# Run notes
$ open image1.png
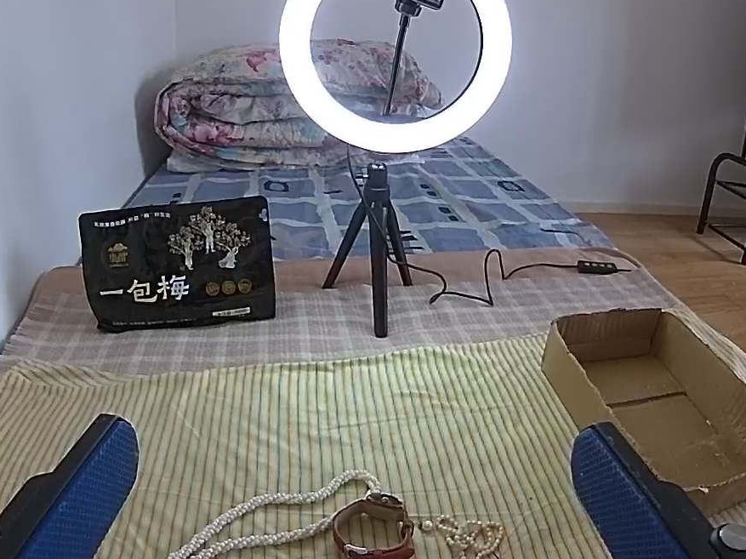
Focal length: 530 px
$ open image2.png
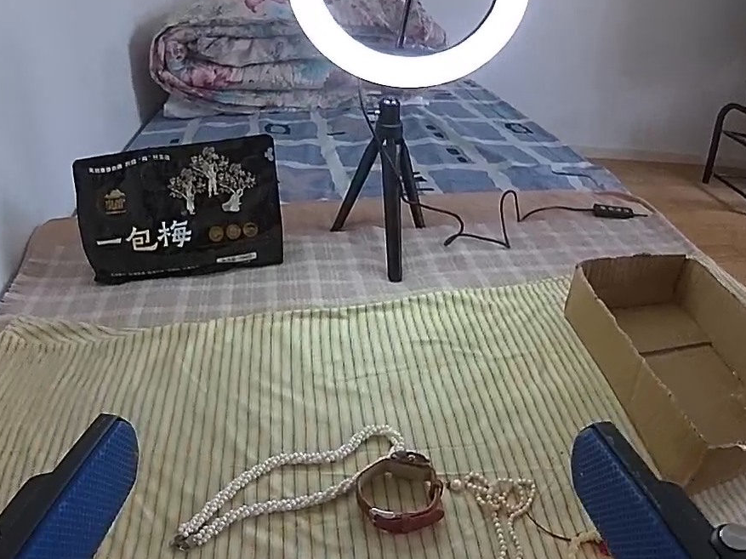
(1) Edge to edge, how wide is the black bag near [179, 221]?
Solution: 14.5 cm
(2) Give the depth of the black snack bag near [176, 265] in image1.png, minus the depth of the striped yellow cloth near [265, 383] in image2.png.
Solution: 16.0 cm
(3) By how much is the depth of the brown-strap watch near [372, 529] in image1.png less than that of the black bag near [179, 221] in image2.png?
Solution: 19.8 cm
